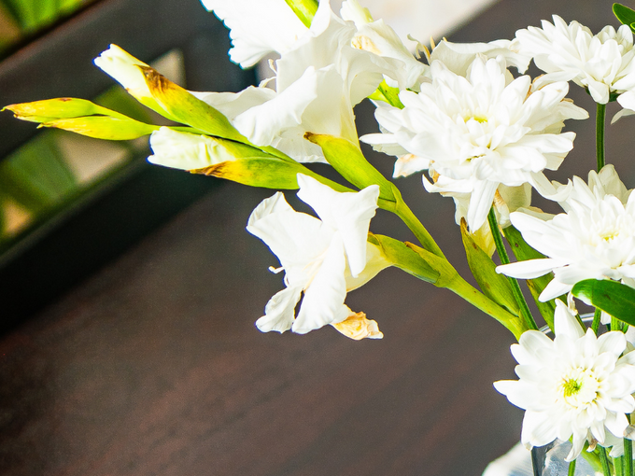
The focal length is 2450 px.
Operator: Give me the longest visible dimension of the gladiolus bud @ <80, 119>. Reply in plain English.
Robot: The longest side of the gladiolus bud @ <80, 119> is approximately 5.2 centimetres.
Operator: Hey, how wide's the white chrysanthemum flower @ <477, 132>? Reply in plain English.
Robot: The estimated width of the white chrysanthemum flower @ <477, 132> is 7.5 centimetres.
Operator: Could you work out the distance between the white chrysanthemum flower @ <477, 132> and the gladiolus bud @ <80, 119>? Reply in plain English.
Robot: The white chrysanthemum flower @ <477, 132> and the gladiolus bud @ <80, 119> are 13.9 centimetres apart.
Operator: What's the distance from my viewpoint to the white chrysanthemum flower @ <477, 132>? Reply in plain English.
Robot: The distance between the camera and the white chrysanthemum flower @ <477, 132> comes out to 83.0 centimetres.
